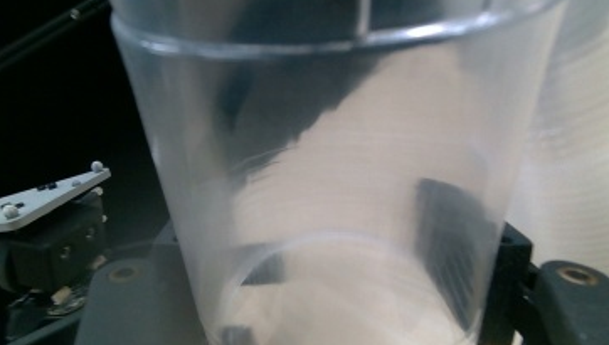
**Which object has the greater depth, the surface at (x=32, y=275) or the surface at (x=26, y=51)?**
Comparing the surface at (x=32, y=275) with the surface at (x=26, y=51), the object at greater depth is the surface at (x=26, y=51).

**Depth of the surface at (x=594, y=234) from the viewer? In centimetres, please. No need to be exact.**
The distance from the camera to the surface at (x=594, y=234) is 15 centimetres.

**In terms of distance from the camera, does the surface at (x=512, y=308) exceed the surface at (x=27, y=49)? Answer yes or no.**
No.

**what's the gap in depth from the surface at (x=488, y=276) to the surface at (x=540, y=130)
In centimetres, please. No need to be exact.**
Subtracting the depth of the surface at (x=488, y=276) from that of the surface at (x=540, y=130) gives 6 centimetres.

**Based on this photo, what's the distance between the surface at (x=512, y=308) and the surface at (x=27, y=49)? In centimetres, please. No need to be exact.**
The estimated distance from the surface at (x=27, y=49) to the surface at (x=512, y=308) is 118 centimetres.

